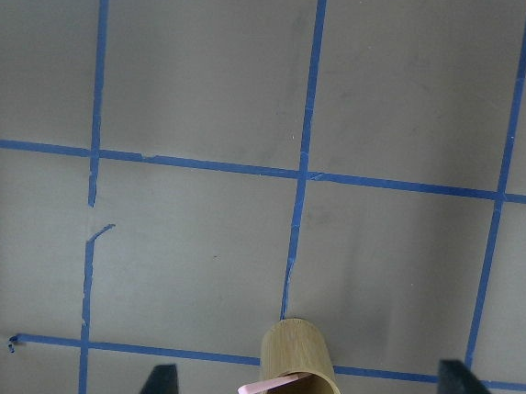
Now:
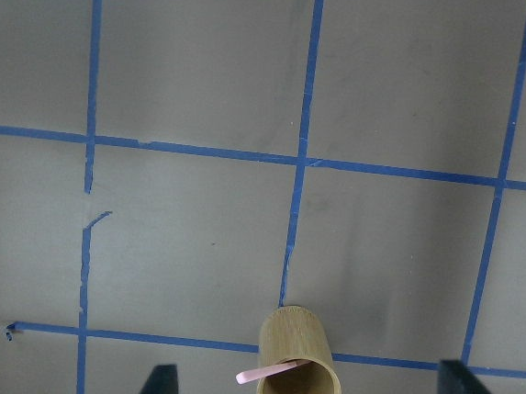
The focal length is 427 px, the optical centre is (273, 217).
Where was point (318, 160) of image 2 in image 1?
[320, 174]
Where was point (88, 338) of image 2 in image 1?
[90, 350]
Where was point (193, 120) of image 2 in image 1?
[196, 135]
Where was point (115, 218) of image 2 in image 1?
[118, 230]
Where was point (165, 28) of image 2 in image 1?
[169, 44]
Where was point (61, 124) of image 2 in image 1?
[65, 138]
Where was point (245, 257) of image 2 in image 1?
[247, 270]
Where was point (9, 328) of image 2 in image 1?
[12, 340]
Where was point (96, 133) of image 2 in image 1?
[101, 147]
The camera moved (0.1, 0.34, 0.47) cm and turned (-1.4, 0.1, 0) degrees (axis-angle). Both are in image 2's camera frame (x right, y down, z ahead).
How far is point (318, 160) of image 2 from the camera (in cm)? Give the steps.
Same point in image 1: (320, 174)
Lens distortion: small
With the camera's turn undone = (320, 174) rotated by (1.4, -0.1, 0) degrees = (319, 163)
Disparity in y = 163 − 160 = 3 px, too small to triangulate
Estimated depth ≈ 49.7 cm
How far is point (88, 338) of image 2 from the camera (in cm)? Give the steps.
Same point in image 1: (90, 350)
Lens distortion: small
With the camera's turn undone = (90, 350) rotated by (1.4, -0.1, 0) degrees = (90, 339)
Disparity in x = 90 − 88 = 2 px, too small to triangulate
Estimated depth ≈ 53.6 cm
